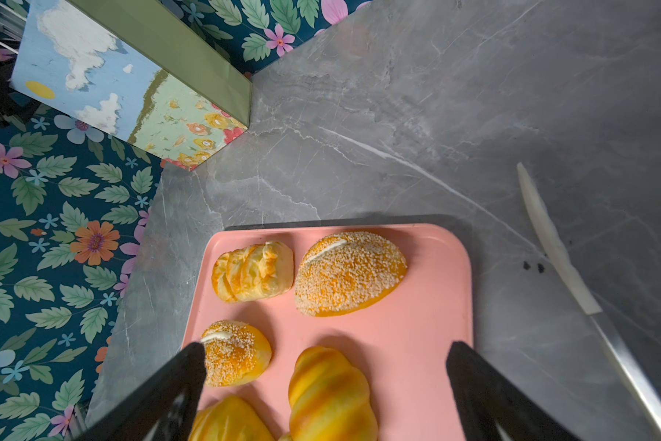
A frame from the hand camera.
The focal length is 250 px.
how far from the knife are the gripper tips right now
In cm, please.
roughly 16.8 centimeters
